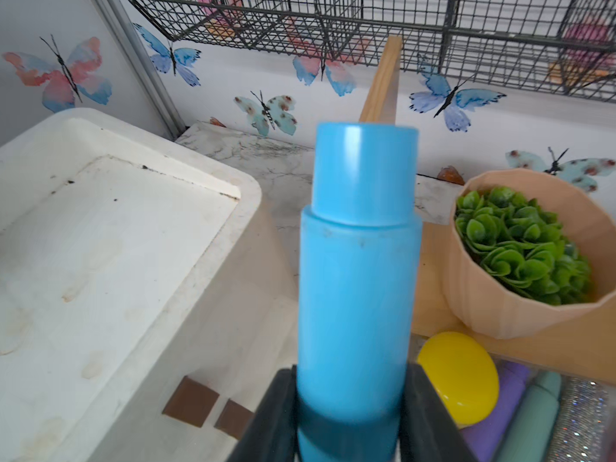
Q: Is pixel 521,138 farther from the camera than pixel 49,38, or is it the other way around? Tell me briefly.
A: Pixel 49,38 is more distant.
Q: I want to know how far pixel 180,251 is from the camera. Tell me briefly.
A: Around 8.4 inches.
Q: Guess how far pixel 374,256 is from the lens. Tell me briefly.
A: It's 2.4 inches away.
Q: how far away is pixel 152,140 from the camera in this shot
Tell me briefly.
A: That's 9.6 inches.
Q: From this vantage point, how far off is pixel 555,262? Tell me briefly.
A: 8.2 inches.
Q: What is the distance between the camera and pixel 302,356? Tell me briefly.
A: It's 2.9 inches away.
